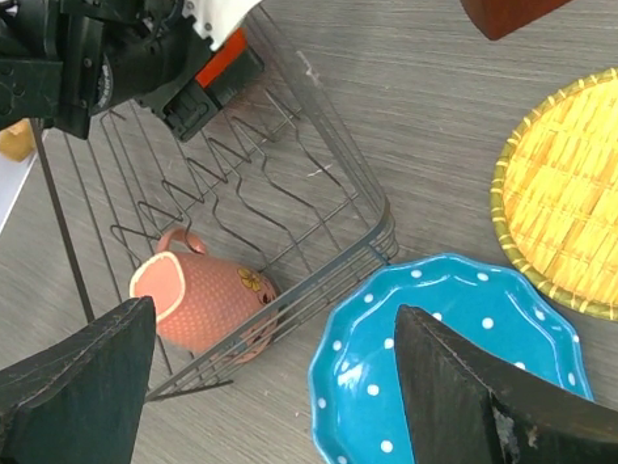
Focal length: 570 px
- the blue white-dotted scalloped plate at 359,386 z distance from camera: 17 inches
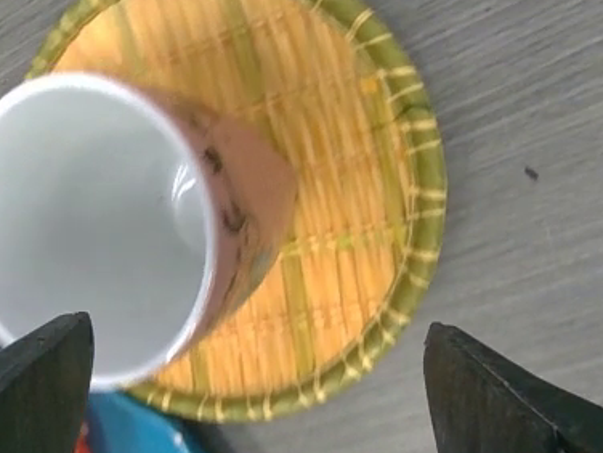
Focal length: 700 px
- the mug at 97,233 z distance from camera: 9 inches
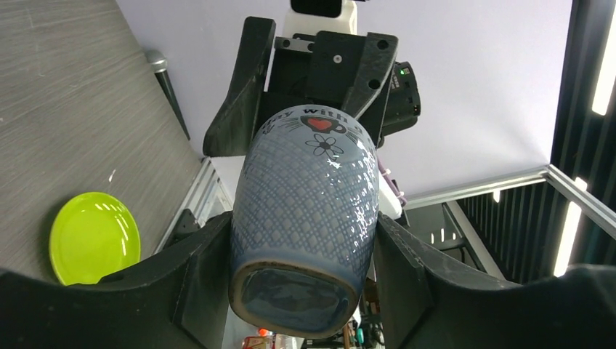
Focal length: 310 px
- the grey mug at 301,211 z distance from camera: 4 inches
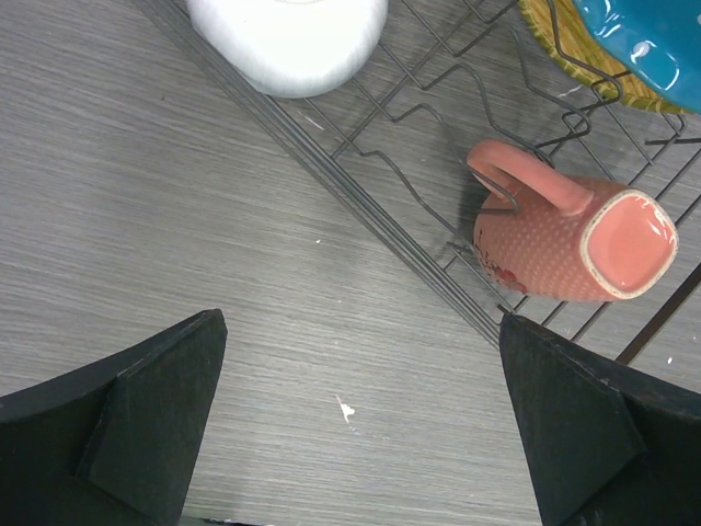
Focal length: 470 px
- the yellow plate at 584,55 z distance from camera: 13 inches
